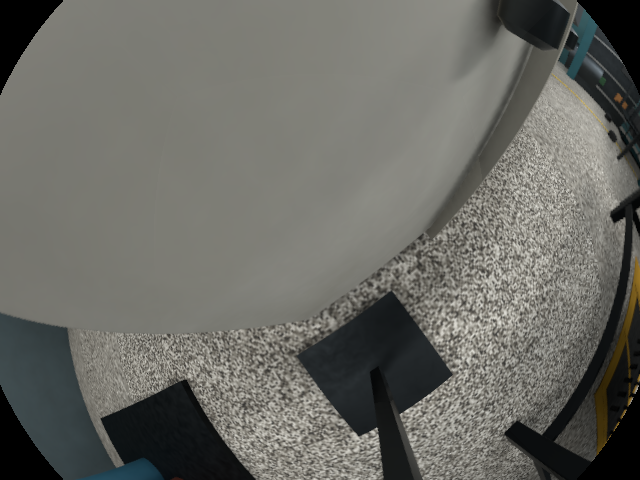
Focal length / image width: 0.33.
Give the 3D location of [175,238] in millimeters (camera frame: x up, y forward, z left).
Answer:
(1, 98, 79)

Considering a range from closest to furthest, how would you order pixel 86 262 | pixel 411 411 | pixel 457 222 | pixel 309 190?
pixel 86 262, pixel 309 190, pixel 411 411, pixel 457 222

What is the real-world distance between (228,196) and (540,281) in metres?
1.326

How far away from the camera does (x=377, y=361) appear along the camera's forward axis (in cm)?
68.1

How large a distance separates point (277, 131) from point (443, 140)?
0.212 metres

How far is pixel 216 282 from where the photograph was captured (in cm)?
16.2

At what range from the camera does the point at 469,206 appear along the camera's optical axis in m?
0.854

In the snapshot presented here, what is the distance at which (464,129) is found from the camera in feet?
0.692

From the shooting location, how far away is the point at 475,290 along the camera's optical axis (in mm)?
734

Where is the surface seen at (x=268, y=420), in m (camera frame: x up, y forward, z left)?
(-0.831, 0.704, 0.237)

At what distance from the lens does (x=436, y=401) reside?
0.614m

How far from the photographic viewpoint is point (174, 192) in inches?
3.05

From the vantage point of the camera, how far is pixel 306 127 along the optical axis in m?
0.095

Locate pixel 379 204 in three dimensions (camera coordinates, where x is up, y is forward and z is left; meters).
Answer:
(0.042, 0.242, -0.071)

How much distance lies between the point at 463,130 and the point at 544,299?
44.82 inches

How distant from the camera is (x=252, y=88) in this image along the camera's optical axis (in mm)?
63

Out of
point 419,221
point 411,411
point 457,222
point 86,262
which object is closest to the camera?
point 86,262

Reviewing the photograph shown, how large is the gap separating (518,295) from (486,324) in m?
0.241

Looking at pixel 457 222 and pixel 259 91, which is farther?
pixel 457 222

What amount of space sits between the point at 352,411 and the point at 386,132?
894 millimetres

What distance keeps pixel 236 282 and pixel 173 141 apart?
0.484 feet

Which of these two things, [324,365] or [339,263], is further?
[324,365]

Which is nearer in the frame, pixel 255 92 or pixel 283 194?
pixel 255 92
